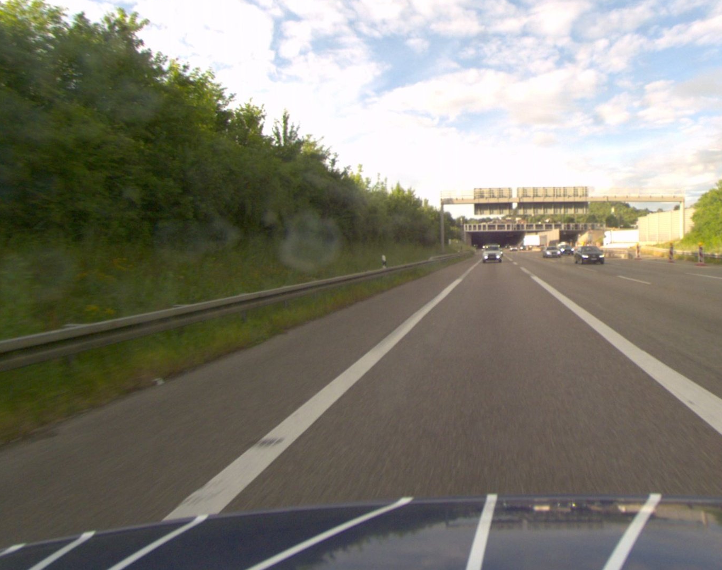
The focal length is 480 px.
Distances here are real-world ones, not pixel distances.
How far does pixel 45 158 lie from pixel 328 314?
6.81 meters

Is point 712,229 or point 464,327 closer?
point 464,327

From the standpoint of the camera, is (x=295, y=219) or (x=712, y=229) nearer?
(x=295, y=219)

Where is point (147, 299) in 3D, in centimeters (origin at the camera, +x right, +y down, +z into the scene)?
(-409, 25, 1149)

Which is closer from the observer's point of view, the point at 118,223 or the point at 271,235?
the point at 118,223

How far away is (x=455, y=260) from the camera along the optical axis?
161 ft

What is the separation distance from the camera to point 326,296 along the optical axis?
1435 centimetres

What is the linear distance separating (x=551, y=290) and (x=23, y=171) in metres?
13.9

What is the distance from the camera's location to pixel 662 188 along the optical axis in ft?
174

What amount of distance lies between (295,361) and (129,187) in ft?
28.6

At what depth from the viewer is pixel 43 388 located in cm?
651

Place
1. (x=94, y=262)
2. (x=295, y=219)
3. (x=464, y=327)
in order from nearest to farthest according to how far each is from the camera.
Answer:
(x=464, y=327), (x=94, y=262), (x=295, y=219)

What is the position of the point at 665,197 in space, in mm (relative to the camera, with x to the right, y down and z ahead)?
(38175, -10912, 52875)

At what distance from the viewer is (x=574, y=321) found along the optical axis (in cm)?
934

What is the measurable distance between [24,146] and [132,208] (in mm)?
3189

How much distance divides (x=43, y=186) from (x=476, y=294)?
11.6 m

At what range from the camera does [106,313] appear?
34.3 feet

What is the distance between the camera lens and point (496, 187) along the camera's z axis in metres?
60.1

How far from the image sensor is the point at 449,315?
11.7m

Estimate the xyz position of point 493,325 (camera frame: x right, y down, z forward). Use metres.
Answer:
(2.78, 0.86, 9.77)

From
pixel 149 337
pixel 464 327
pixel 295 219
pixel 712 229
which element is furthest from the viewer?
pixel 712 229

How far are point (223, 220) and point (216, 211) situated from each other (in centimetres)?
250

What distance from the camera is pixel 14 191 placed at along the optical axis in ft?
41.4
